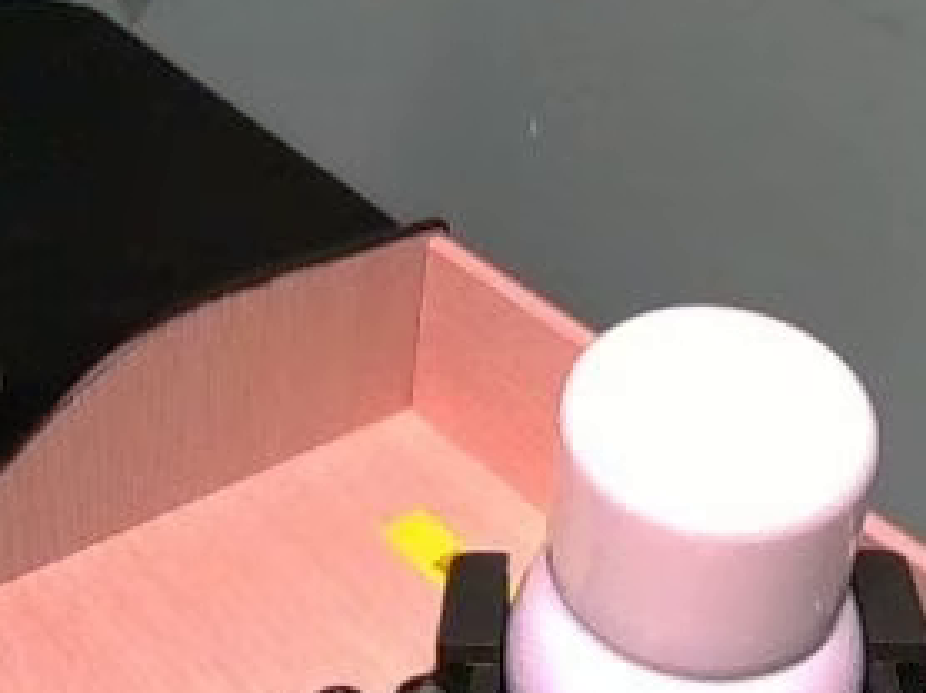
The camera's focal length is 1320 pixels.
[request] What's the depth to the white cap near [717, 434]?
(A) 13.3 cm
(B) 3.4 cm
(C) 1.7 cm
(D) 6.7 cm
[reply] A
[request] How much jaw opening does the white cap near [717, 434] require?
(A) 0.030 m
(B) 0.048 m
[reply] A
